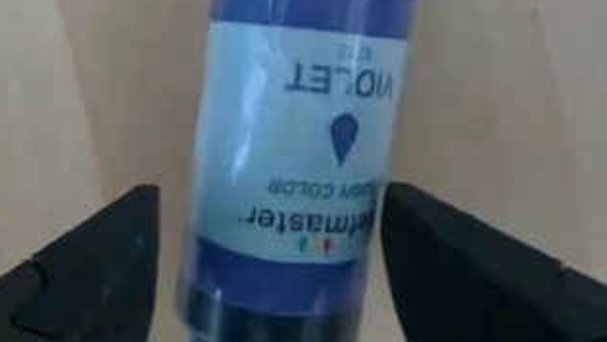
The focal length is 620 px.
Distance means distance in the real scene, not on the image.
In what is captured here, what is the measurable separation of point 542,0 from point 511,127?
0.025 metres

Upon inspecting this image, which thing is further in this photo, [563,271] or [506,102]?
[506,102]

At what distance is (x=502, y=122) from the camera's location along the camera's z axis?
0.130m

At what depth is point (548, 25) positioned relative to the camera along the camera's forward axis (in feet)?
0.415

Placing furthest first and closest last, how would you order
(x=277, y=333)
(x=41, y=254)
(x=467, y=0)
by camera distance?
(x=467, y=0) > (x=277, y=333) > (x=41, y=254)

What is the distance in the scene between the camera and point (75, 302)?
0.063 meters

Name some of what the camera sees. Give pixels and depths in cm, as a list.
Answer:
- violet food coloring bottle [308,141]: 9.1 cm

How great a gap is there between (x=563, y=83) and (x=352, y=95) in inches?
2.24

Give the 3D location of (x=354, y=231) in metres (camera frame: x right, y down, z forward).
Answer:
(0.007, 0.009, 0.098)

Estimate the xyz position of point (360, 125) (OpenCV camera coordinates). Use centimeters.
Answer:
(0.8, -0.7, 9.4)

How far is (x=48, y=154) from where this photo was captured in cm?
13.5

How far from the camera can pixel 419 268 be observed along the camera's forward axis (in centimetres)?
9.5

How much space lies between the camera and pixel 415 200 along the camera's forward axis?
0.103m

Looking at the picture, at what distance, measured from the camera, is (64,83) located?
0.432ft

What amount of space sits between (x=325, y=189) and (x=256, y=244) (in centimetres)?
1.3

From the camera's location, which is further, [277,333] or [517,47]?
[517,47]

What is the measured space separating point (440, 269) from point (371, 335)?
55 millimetres

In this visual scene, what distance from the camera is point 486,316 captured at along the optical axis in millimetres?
79
